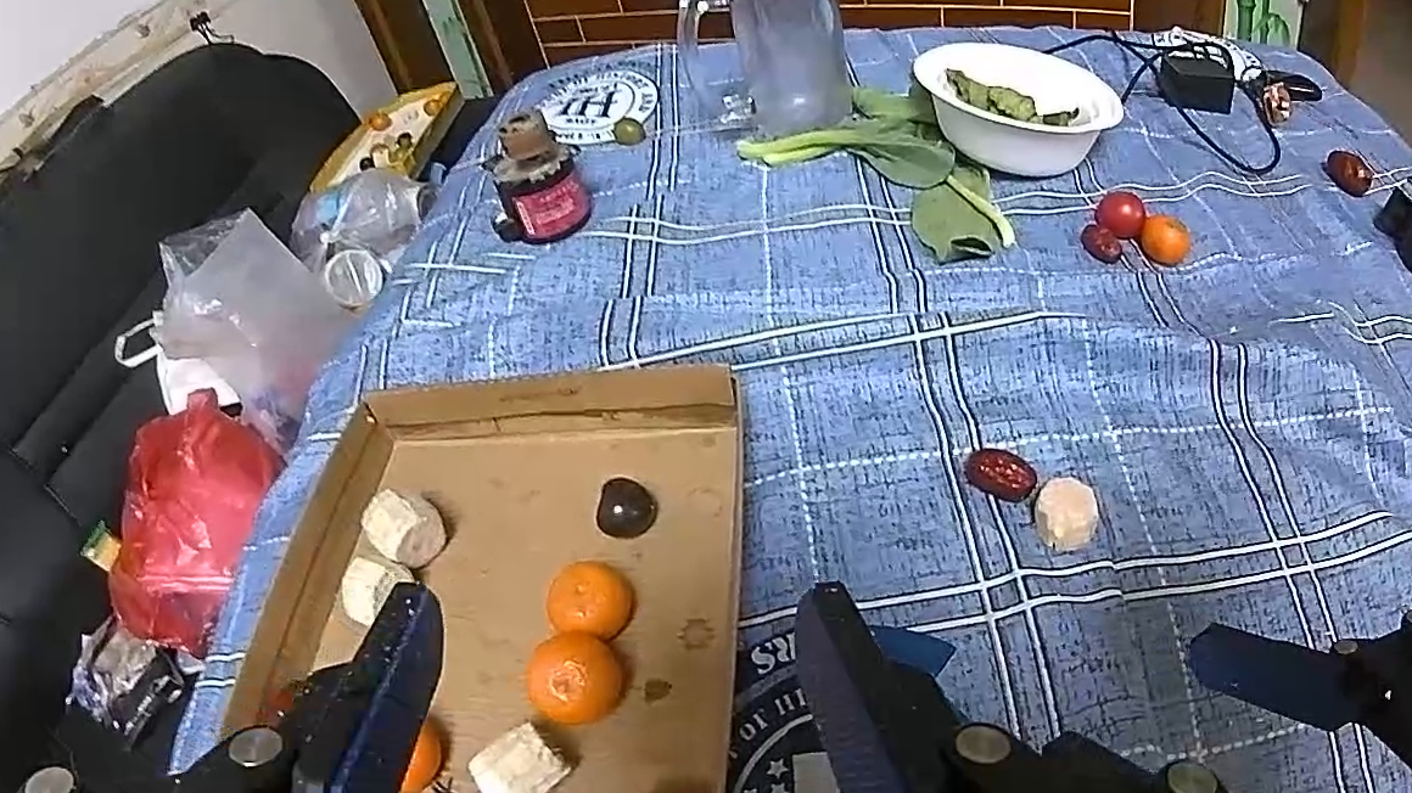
What width must the gripper clear to close on the orange fruit located at <572, 671>? Answer in a sentence.
For the orange fruit located at <572, 671>, the width is 3.6 centimetres.
closer one? the orange fruit located at <572, 671> / the dark round fruit located at <626, 512>
Answer in a sentence.
Between the orange fruit located at <572, 671> and the dark round fruit located at <626, 512>, the lens is nearest to the orange fruit.
In three-dimensional space, how far apart are the orange fruit located at <572, 671> and the dark red date located at <998, 473>? Answer in a sentence.
The straight-line distance between the orange fruit located at <572, 671> and the dark red date located at <998, 473> is 19.3 centimetres.
